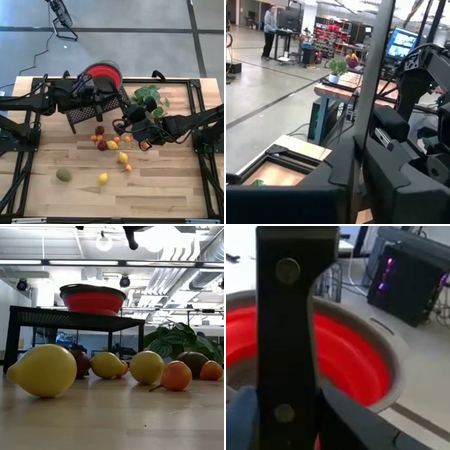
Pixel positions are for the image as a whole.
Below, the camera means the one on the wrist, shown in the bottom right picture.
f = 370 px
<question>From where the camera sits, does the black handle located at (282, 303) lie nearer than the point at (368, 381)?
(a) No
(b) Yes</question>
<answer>b</answer>
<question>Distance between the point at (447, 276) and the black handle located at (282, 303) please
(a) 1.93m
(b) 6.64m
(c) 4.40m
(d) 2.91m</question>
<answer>d</answer>
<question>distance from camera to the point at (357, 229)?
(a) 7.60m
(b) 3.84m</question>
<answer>b</answer>
